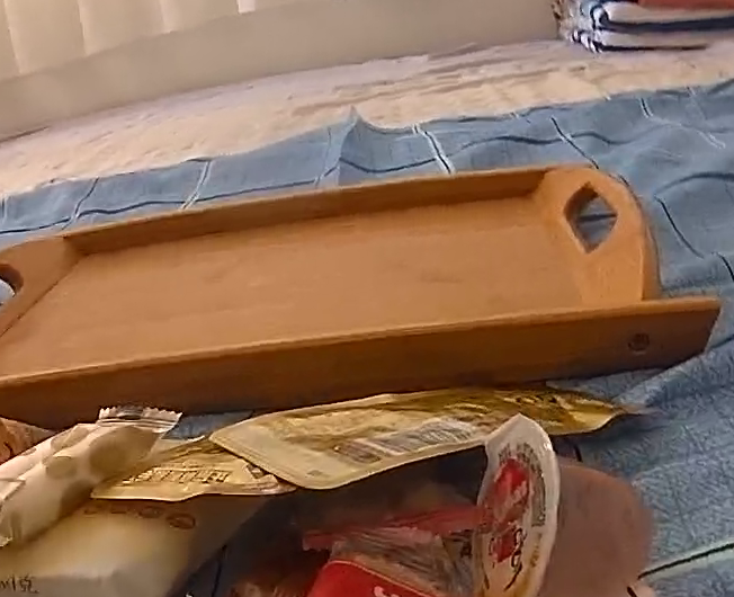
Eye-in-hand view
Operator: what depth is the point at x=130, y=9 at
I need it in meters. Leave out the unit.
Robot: 1.613
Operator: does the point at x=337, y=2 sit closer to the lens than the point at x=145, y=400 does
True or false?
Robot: False
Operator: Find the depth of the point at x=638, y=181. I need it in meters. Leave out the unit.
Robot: 0.506
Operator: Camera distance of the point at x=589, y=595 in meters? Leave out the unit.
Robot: 0.170
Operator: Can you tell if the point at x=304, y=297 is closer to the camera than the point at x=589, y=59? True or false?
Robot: True
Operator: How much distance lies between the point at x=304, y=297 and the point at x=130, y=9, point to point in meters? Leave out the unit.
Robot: 1.424
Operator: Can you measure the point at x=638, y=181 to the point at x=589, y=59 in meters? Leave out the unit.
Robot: 0.831
